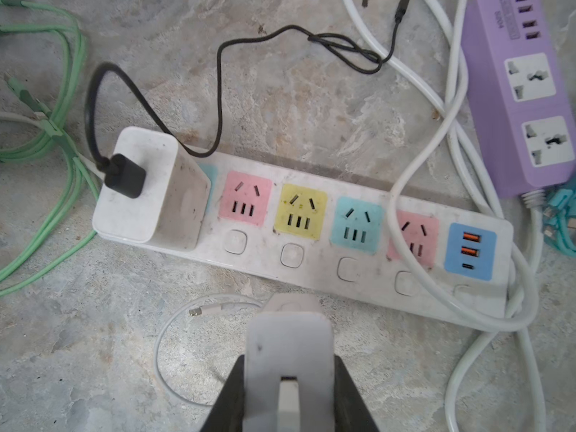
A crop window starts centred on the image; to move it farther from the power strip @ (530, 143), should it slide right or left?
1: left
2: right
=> 1
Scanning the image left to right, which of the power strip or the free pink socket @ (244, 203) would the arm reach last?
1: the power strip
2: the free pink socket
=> 1
